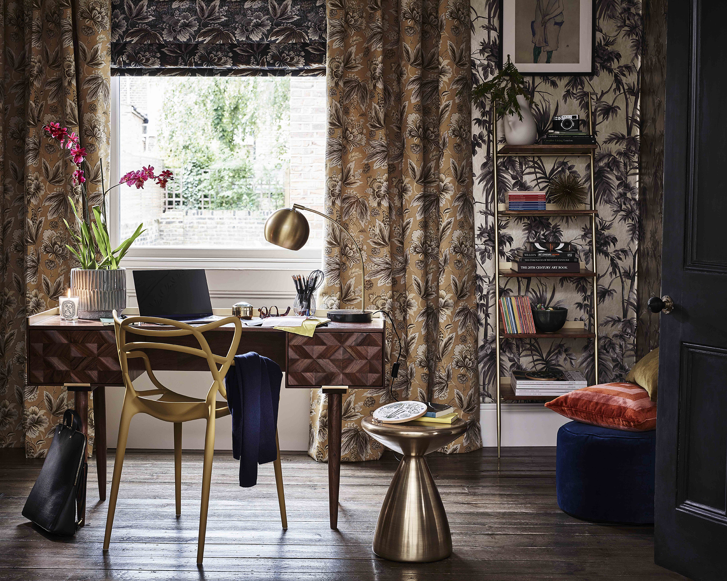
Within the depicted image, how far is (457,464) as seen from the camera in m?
3.19

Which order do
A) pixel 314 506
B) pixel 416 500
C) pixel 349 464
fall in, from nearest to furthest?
pixel 416 500
pixel 314 506
pixel 349 464

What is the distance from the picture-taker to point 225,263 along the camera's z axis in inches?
140

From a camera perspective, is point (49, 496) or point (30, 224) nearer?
point (49, 496)

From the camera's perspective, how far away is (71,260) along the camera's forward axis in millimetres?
3328

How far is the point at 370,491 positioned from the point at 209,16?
8.46 feet

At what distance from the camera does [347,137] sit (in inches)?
130

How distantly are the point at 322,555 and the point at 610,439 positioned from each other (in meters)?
1.19

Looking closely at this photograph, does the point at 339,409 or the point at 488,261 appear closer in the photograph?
the point at 339,409

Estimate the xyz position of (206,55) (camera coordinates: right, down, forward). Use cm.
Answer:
(-84, -126, 334)

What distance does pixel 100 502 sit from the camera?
2.65 m

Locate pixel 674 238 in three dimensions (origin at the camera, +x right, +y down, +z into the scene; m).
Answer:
(1.04, -0.17, 2.09)

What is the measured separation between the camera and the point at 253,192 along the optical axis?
3.57 meters

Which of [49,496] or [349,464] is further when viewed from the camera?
[349,464]

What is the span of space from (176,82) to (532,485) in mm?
2851

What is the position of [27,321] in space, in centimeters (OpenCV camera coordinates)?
(-135, 13, 251)

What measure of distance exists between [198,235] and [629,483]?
8.29 feet

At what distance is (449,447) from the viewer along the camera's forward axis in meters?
3.35

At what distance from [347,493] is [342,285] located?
1.08 m

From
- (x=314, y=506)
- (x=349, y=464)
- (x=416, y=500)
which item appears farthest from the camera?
(x=349, y=464)

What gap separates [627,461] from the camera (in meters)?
2.43

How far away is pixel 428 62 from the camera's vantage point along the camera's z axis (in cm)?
336

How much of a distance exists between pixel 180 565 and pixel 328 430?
72 cm
